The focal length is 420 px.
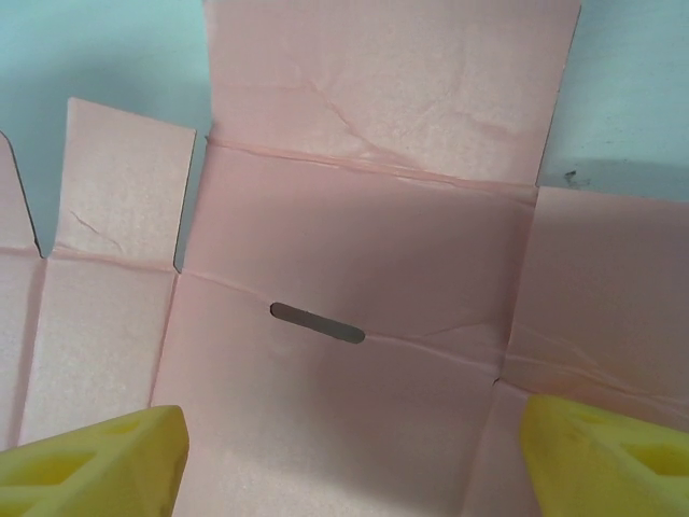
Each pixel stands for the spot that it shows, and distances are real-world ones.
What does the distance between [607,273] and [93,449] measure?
4.21 inches

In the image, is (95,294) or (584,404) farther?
(95,294)

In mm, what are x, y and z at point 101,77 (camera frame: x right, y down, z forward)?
(-115, -85, 195)

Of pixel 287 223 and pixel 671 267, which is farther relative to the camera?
pixel 287 223

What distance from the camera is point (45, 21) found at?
0.230 meters

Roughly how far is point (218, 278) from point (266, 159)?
0.143ft

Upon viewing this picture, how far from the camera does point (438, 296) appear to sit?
0.107 meters

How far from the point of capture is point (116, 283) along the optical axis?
0.165m

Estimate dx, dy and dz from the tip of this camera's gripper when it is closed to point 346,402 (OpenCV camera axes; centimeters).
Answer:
(-0.1, 0.3, 1.9)

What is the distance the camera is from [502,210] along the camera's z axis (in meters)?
0.103

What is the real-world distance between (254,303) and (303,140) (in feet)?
0.180

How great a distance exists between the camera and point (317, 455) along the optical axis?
0.114 m

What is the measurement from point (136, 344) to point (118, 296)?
0.074 feet

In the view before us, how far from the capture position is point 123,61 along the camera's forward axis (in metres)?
0.189

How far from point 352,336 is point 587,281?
59mm

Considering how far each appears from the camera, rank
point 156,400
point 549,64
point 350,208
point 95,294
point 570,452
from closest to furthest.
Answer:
1. point 570,452
2. point 549,64
3. point 350,208
4. point 156,400
5. point 95,294

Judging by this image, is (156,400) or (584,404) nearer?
(584,404)

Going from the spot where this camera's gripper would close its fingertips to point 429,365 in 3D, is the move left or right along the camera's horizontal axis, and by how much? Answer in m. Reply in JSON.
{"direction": "right", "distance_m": 0.019}

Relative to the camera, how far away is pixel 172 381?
5.57 inches

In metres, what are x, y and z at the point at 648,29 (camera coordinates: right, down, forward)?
(0.069, -0.052, 0.095)

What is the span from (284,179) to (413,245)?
0.051m

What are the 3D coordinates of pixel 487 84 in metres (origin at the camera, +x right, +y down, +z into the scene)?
(0.037, -0.046, 0.110)

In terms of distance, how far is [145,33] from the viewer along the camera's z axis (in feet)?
0.608

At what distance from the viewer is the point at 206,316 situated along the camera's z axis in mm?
142

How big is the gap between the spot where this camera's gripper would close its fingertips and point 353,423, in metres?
0.019

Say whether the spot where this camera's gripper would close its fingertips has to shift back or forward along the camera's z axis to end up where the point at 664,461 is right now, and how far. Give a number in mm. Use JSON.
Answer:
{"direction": "back", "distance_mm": 22}

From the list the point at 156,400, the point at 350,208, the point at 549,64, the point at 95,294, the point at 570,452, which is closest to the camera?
the point at 570,452
